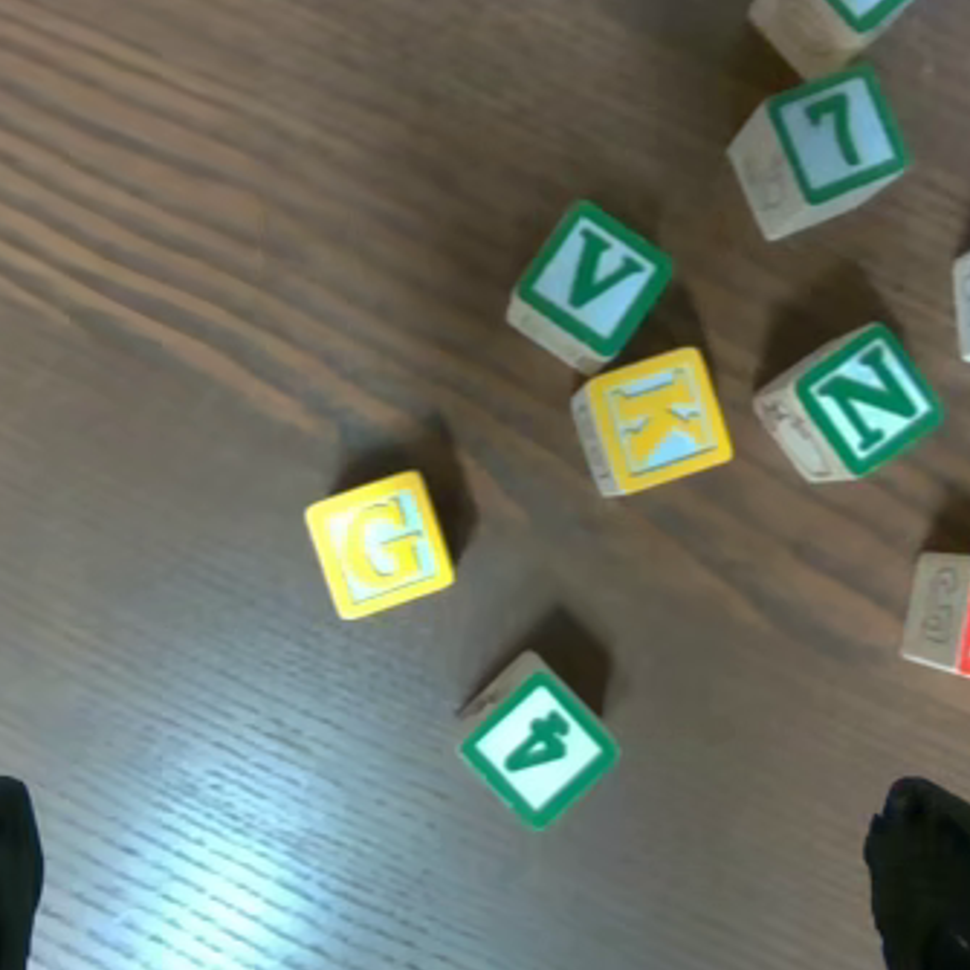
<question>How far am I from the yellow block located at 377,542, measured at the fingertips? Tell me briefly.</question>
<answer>The gap is 14.0 cm.</answer>
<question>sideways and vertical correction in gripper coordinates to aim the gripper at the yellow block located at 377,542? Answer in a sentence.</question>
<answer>It's 1.7 cm left and 3.9 cm down in the gripper's frame.</answer>
